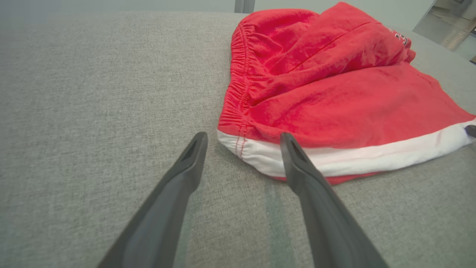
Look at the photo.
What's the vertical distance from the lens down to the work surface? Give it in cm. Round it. 11 centimeters.
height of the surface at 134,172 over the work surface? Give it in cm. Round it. 0 centimeters.
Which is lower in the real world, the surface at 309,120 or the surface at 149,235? The surface at 309,120.
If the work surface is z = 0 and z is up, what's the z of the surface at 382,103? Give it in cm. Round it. 2 centimeters.
